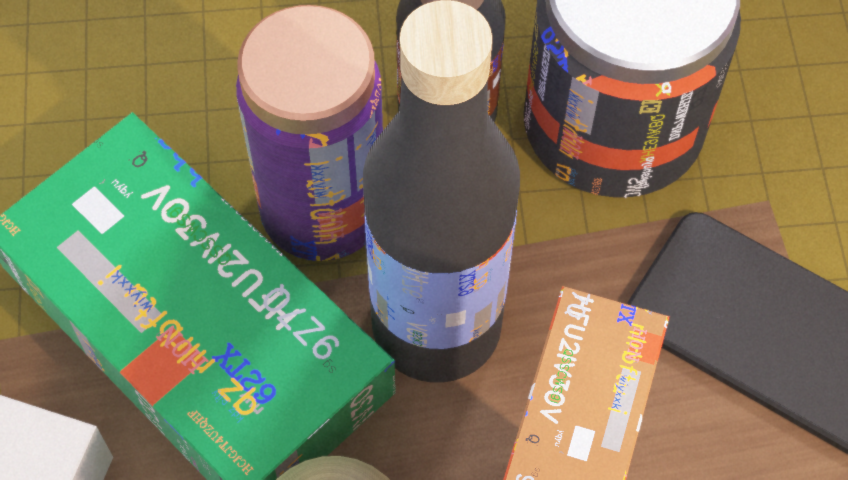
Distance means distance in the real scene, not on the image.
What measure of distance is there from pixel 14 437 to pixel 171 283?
0.305 feet

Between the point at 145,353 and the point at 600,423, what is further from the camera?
the point at 145,353

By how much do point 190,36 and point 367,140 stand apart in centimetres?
17.8

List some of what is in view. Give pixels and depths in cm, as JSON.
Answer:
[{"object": "jar", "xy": [309, 127], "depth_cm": 61.0}]

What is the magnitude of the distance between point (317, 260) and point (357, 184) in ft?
0.213

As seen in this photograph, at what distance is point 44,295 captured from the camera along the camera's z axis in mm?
669

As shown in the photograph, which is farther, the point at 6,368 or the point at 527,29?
the point at 527,29

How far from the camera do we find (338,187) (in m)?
0.654

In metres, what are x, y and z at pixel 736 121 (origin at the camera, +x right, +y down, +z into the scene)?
(0.154, -0.058, 0.755)

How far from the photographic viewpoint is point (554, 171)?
0.732m

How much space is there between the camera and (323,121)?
0.608 metres

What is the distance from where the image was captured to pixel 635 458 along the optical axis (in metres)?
0.676

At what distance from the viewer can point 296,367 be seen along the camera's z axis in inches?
25.63

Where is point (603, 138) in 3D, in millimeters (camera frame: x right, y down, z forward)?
(80, -45, 684)

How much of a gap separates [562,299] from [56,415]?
0.249 metres

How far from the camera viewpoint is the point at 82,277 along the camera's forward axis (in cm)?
66.9

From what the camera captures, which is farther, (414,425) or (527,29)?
(527,29)

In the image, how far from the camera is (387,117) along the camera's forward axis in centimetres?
75.5
